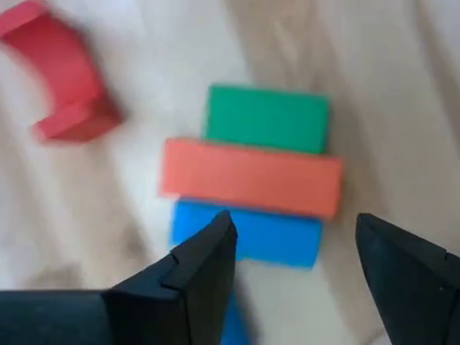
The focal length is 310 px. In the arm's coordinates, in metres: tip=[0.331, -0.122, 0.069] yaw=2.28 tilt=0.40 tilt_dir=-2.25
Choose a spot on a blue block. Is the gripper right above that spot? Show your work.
Blue block: at (278, 236)
Where the gripper would land: (295, 217)
Offset right in the picture ~ -0.008 m
Offset up in the picture ~ -0.010 m
Picture right, in the arm's axes = (cos(yaw), sin(yaw)) = (cos(2.28), sin(2.28)) = (-0.651, 0.759)
Picture up, in the arm's axes = (-sin(yaw), cos(yaw)) = (-0.759, -0.651)
Move = offset right * picture right + offset up * picture up = -0.008 * (-0.651, 0.759) + (-0.010) * (-0.759, -0.651) = (0.013, 0.000) m
Target = tip + move = (0.331, -0.122) + (0.013, 0.000) = (0.344, -0.122) m
Distance to move = sqrt(0.013**2 + 0.000**2) = 0.013 m
Lined up (within 0.02 m)? 0.013 < 0.02, so yes
